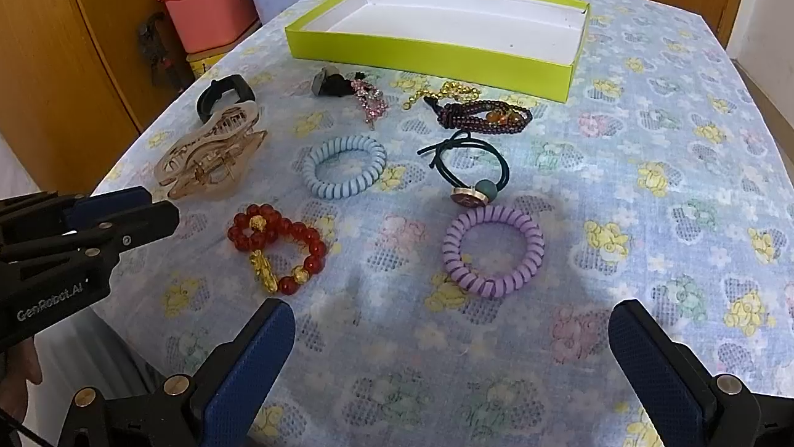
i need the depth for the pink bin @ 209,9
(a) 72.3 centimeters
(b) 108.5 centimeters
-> a
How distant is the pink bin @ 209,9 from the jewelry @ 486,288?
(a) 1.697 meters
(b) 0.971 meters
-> b
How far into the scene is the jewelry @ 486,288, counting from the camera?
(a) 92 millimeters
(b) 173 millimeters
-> b
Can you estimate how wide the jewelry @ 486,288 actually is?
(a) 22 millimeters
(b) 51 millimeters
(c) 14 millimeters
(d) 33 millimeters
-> b
